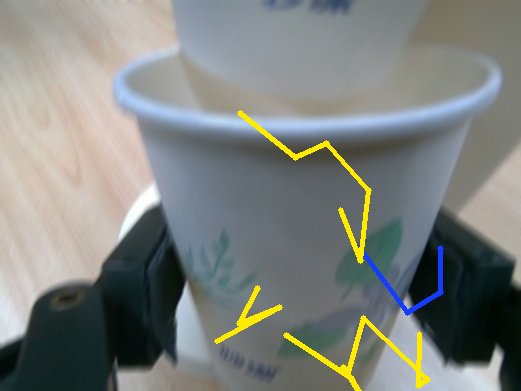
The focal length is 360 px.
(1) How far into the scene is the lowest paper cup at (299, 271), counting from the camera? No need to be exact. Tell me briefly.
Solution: Around 0.06 metres.
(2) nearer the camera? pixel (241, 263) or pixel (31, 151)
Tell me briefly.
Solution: pixel (241, 263)
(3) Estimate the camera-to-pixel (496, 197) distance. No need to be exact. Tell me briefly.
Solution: It's about 0.20 metres away.
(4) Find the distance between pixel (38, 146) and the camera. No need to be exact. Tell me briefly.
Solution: It's about 0.19 metres away.
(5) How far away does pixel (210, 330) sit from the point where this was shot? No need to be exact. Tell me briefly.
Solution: Pixel (210, 330) sits about 0.08 metres away.
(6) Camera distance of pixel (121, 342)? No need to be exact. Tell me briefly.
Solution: It's 0.07 metres away.
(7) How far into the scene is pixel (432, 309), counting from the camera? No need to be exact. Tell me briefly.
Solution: It's about 0.08 metres away.
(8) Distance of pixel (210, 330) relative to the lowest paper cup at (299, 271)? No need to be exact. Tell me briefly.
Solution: ~0.03 metres
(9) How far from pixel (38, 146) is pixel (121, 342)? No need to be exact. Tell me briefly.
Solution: Roughly 0.16 metres in a straight line.
